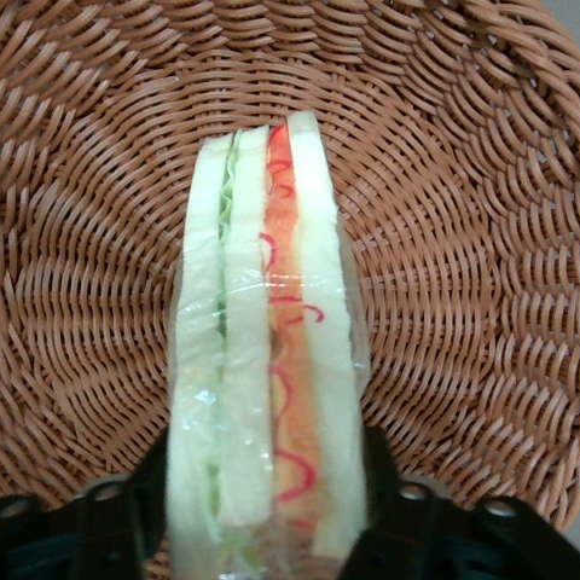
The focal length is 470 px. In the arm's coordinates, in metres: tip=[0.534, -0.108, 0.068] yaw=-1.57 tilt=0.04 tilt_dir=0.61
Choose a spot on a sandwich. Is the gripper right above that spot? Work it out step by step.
Sandwich: pixel (267, 363)
Where the gripper would land: (276, 446)
Gap right in the image ~ 0.001 m
Gap up in the image ~ 0.039 m
Image right, in the arm's axes = (cos(yaw), sin(yaw)) = (cos(-1.57), sin(-1.57)) = (0.001, -1.000)
Image up, in the arm's axes = (-sin(yaw), cos(yaw)) = (1.000, 0.001)
Move = gap right * image right + gap up * image up = 0.001 * (0.001, -1.000) + 0.039 * (1.000, 0.001) = (0.039, -0.001) m
Goal = tip + move = (0.534, -0.108) + (0.039, -0.001) = (0.573, -0.109) m
Distance to move = sqrt(0.039**2 + (-0.001)**2) = 0.039 m
Lined up (within 0.02 m)? 0.039 >= 0.02, so no
